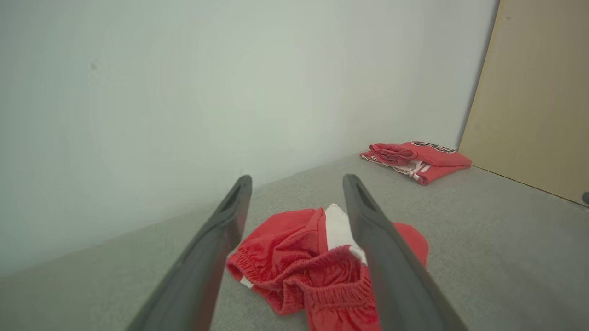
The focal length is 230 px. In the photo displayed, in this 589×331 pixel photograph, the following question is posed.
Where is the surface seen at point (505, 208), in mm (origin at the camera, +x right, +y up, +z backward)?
(371, -59, -380)

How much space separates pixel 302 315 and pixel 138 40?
513mm

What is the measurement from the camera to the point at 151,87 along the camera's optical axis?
16.75 inches

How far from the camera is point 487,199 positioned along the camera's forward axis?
401 millimetres

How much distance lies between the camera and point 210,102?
492mm

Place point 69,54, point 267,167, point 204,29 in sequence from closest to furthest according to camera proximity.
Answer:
point 69,54 → point 204,29 → point 267,167

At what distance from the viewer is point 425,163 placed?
0.467m

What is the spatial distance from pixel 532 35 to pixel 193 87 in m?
1.226

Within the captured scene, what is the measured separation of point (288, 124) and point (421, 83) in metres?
0.606

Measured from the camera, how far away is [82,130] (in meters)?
0.390

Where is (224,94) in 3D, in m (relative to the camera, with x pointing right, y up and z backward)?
(-0.161, 0.184, -0.501)

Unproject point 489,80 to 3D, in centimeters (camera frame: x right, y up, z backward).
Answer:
(89.8, 44.1, -99.1)

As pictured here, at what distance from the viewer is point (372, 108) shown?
77.1 cm

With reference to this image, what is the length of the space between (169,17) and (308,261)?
1.604 feet

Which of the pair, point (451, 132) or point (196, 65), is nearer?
point (196, 65)

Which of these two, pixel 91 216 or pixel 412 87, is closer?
pixel 91 216

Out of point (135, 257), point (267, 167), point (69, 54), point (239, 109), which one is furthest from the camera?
point (267, 167)

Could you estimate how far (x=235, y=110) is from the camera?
1.733 ft

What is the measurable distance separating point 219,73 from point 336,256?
1.498 ft

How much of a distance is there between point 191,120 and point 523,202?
68.4cm

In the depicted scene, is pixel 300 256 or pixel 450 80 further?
pixel 450 80

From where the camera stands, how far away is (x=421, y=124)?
3.131 feet

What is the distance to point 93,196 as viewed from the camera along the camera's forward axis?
435 mm
